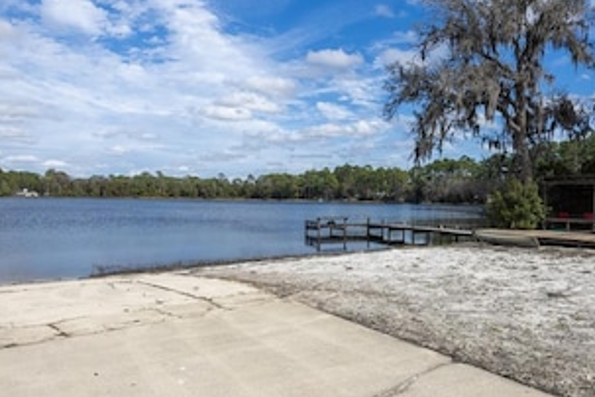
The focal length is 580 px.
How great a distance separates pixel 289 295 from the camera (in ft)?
27.0

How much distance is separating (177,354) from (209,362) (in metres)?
0.40

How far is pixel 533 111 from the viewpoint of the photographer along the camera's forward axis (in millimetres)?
22459

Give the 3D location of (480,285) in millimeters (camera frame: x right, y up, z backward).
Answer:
(2926, -1390, -8946)

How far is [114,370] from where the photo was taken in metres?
4.90

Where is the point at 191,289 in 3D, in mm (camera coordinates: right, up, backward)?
(-1548, -1381, -8949)

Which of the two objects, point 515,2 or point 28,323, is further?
point 515,2

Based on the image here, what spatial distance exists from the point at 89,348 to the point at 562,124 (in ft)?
70.4

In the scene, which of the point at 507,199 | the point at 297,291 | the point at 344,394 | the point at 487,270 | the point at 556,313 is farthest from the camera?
the point at 507,199

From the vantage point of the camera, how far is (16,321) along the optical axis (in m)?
6.93

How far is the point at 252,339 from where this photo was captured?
577 cm

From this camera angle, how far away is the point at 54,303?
7.99 metres

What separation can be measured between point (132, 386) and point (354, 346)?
1970 mm

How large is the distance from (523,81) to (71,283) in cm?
1855

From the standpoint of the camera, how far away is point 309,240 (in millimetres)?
29486

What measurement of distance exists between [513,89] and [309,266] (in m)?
14.3

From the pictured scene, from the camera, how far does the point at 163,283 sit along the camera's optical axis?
9677 millimetres

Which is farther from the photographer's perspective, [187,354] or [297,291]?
[297,291]

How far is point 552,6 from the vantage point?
854 inches

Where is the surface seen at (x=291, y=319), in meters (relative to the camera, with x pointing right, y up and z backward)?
(-0.04, -1.37, -6.61)

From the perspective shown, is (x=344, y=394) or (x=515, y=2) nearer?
(x=344, y=394)

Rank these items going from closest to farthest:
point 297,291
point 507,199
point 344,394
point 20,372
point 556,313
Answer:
point 344,394 < point 20,372 < point 556,313 < point 297,291 < point 507,199

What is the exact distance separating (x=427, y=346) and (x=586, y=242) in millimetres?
13352
